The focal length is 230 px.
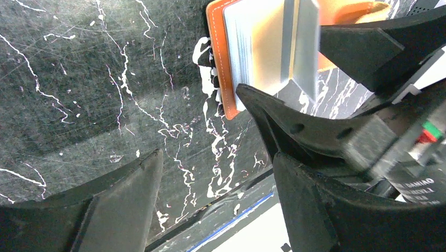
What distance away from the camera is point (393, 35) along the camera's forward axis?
0.15 meters

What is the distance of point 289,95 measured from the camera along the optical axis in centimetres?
27.6

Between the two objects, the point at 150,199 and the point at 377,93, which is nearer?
the point at 150,199

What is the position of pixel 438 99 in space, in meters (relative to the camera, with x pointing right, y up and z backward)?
(0.089, 0.011, -0.095)

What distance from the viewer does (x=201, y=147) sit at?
0.753 feet

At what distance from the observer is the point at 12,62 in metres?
0.11

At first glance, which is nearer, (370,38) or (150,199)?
(150,199)

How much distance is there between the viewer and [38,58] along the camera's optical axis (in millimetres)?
112

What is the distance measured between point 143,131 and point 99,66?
60 millimetres

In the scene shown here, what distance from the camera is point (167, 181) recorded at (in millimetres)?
226

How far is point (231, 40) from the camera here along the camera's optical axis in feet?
0.56

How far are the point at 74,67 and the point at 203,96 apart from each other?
3.72 inches

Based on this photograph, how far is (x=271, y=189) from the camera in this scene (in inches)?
16.34

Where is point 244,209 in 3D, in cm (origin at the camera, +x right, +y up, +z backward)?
(3.6, -13.9, -38.9)

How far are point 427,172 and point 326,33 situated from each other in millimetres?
124

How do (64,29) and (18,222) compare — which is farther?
(64,29)

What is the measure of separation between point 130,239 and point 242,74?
14.2 centimetres
